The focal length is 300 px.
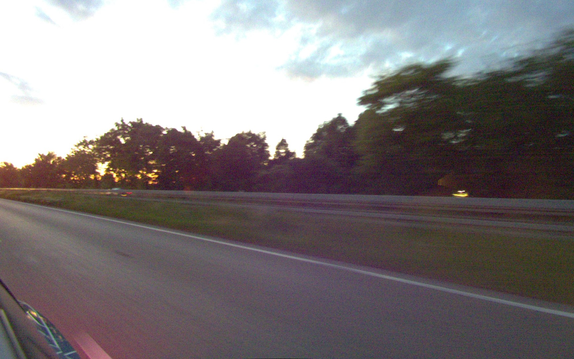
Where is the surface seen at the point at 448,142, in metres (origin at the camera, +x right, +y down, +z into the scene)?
(11.23, -2.36, 20.20)

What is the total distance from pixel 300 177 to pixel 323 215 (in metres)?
19.1

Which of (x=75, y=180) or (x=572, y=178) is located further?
(x=75, y=180)

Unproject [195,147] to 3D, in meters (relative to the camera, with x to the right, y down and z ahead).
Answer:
(-10.40, -3.62, 35.76)

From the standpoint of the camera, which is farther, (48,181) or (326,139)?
(48,181)

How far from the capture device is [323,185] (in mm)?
28808

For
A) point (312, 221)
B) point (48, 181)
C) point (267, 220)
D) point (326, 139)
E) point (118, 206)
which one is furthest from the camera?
point (48, 181)

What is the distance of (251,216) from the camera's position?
1027 centimetres

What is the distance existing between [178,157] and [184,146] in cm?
201

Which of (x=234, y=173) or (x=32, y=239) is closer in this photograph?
(x=32, y=239)

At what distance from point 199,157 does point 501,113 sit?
29588 millimetres

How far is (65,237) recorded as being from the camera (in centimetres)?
817

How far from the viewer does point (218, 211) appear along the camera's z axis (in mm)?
10967

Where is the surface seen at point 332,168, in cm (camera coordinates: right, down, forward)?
(441, -85, 2620)

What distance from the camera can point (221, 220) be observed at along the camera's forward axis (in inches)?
354

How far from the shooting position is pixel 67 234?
883 centimetres

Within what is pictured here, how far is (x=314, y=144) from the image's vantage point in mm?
44456

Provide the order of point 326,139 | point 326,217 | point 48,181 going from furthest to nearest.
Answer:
point 48,181
point 326,139
point 326,217

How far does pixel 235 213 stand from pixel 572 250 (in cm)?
838

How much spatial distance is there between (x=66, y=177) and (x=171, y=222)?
73239mm

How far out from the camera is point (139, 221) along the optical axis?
453 inches

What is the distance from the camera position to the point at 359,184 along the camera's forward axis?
24.4 metres

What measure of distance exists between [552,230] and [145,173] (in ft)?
139
